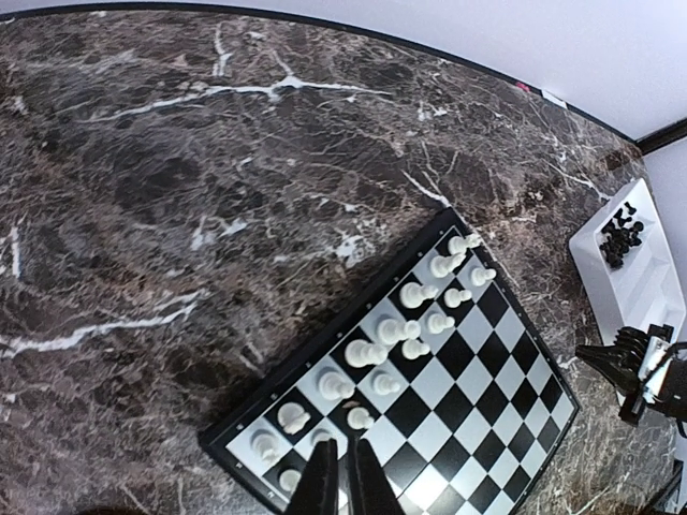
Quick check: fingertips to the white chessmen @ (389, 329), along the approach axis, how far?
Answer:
Roughly 165 mm ahead of the tips.
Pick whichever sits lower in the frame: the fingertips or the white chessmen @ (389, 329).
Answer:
In the frame, the fingertips appear lower than the white chessmen @ (389, 329).
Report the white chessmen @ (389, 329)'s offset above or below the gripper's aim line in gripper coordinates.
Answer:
Move 72 mm down.
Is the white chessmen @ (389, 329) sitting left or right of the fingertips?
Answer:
The answer is right.
